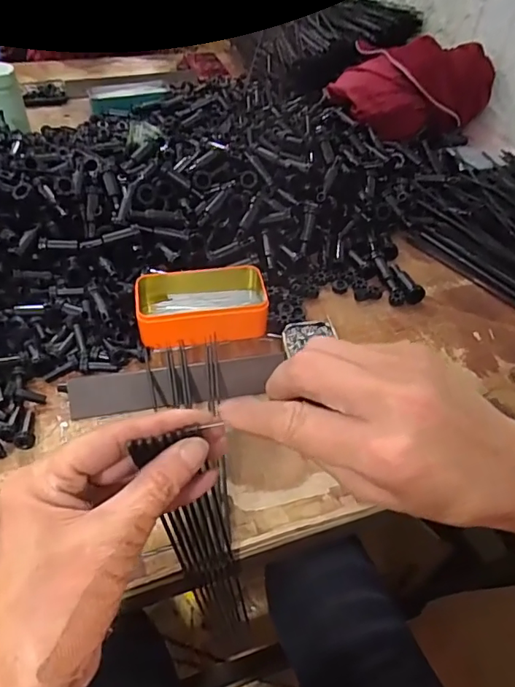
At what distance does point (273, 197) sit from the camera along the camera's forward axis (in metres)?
0.665

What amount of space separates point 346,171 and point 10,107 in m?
0.545

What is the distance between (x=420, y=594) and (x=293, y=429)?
1.015 metres

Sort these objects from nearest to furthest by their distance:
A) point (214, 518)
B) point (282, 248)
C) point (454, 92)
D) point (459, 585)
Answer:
1. point (214, 518)
2. point (282, 248)
3. point (454, 92)
4. point (459, 585)

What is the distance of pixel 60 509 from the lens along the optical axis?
222 millimetres

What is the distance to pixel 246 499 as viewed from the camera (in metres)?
0.452

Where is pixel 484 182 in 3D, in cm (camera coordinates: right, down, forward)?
(31.5, -22.3, 71.3)

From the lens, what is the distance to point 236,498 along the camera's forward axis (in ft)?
1.492

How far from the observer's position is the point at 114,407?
507mm

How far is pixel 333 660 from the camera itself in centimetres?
45.2

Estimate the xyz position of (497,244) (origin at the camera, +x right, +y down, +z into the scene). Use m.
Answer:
(0.304, -0.125, 0.652)

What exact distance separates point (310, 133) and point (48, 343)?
471 millimetres

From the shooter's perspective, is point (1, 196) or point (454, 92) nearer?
point (1, 196)

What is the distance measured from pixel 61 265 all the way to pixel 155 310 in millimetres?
129

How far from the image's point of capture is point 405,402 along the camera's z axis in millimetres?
208

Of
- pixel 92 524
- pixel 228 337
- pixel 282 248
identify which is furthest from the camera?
pixel 282 248

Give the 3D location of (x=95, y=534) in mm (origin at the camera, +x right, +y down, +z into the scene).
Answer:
(-68, 81, 217)

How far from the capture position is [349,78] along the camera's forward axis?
0.801m

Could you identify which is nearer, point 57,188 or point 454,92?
point 57,188

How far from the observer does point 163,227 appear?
642 millimetres

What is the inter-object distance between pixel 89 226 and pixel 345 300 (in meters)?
0.326

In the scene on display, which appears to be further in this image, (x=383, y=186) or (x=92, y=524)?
(x=383, y=186)
